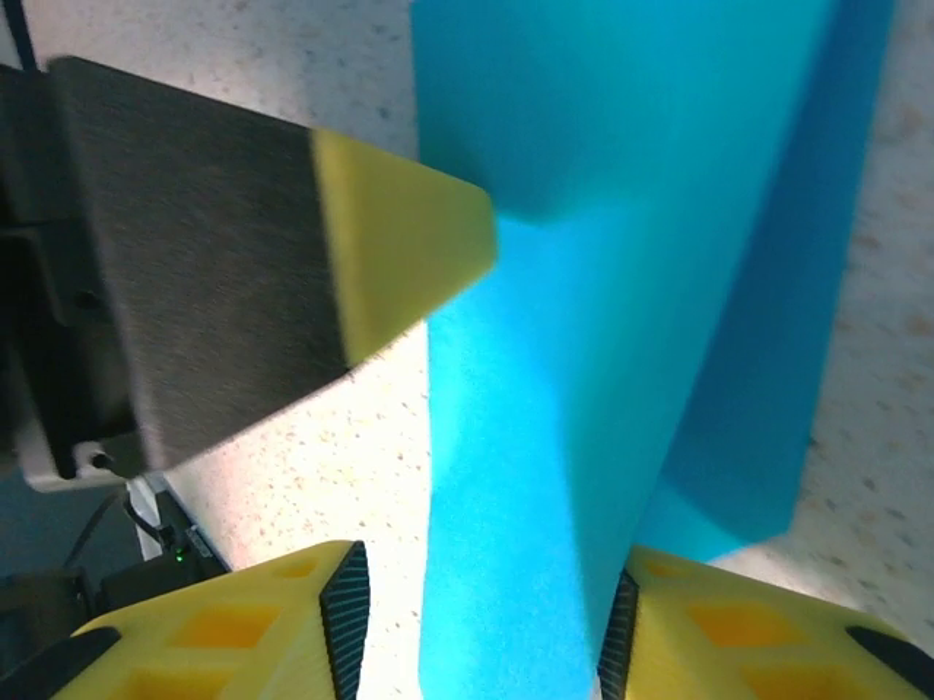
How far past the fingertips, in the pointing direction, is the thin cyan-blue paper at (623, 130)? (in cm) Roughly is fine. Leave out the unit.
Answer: 4
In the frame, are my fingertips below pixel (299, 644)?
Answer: no
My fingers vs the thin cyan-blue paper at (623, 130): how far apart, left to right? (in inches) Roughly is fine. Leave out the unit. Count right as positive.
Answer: 1
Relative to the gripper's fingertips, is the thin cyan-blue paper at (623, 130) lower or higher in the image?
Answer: higher
